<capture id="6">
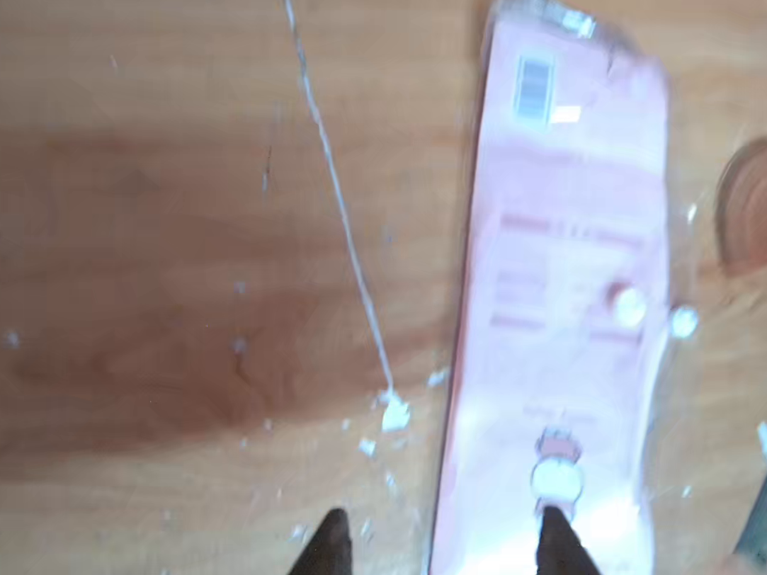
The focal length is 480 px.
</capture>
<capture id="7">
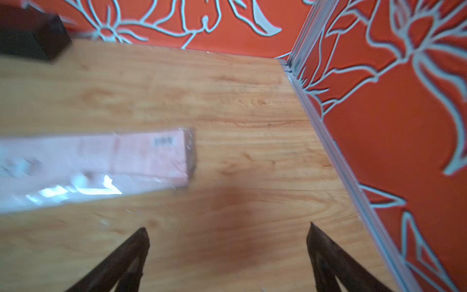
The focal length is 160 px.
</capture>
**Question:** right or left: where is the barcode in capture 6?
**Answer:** Right.

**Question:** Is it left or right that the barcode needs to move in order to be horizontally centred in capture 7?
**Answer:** Right.

